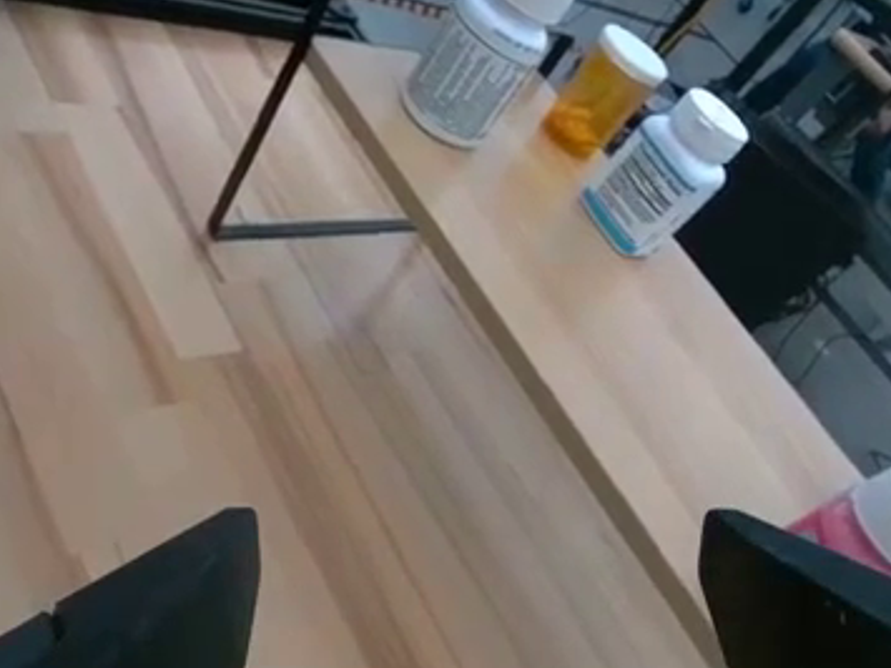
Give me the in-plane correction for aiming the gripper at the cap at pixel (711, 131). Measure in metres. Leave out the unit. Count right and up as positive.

[0.139, 0.038]

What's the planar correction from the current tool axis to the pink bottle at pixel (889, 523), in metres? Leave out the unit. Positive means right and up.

[0.159, -0.086]

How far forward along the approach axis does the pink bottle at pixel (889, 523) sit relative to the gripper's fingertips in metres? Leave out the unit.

0.158

